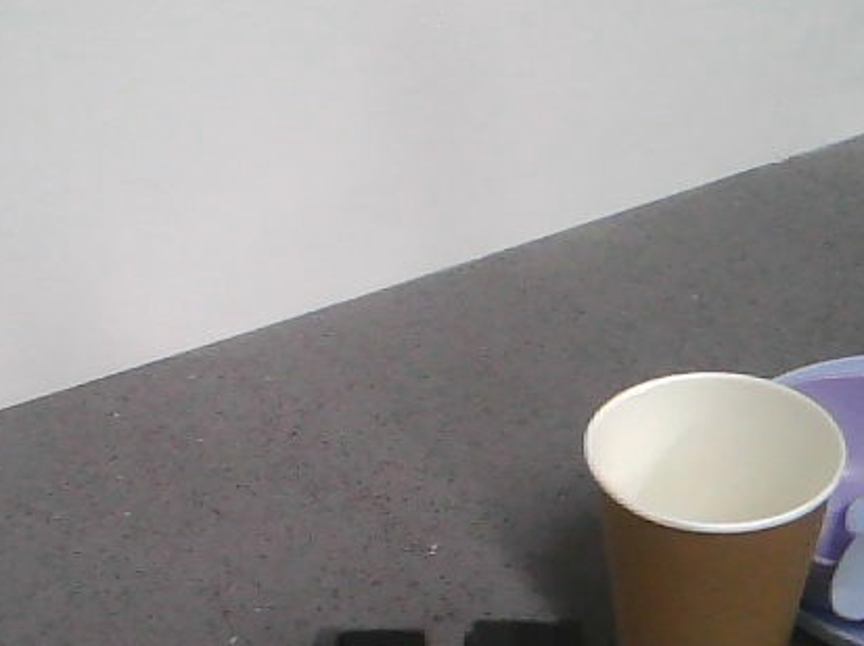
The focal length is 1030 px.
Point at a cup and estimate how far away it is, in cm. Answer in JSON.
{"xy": [714, 467], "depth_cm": 40.8}
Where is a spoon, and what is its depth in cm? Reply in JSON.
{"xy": [862, 563], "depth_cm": 39.0}
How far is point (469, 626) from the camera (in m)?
0.464
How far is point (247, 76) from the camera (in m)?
0.639
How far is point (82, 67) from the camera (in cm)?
59.7
